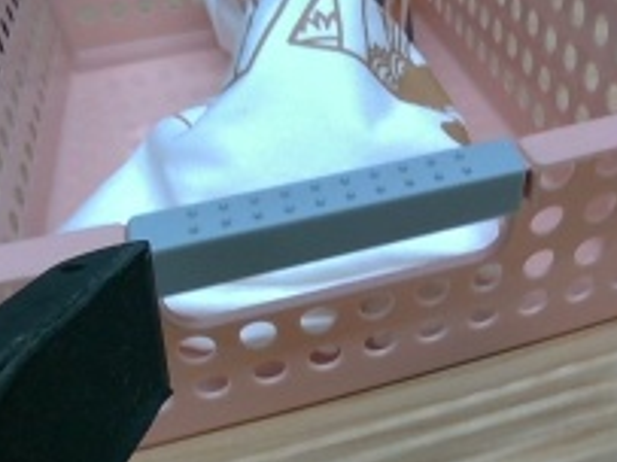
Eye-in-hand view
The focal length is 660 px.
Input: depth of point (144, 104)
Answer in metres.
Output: approximately 0.342 metres
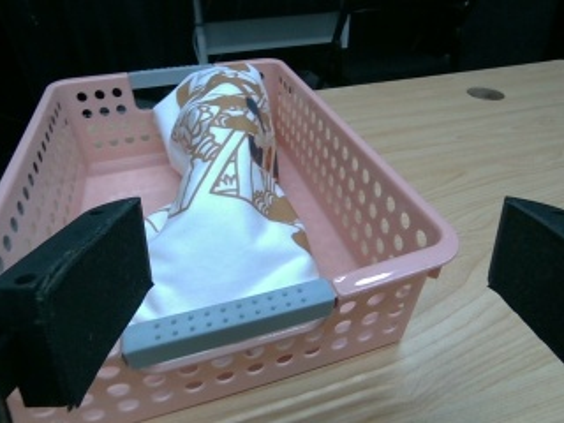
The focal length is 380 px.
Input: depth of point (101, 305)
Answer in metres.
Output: approximately 0.077 metres
